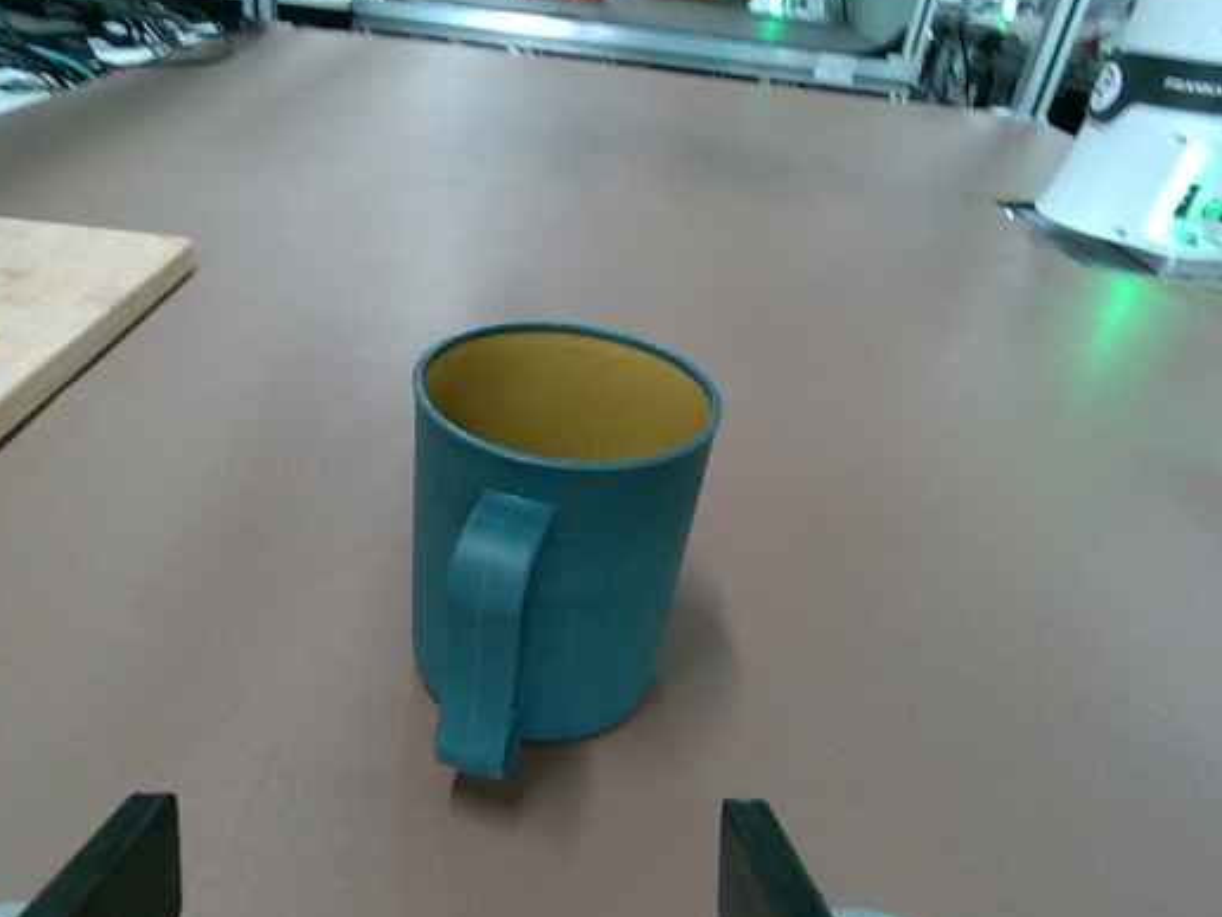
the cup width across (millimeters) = 72
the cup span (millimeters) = 119
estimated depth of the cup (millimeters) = 215
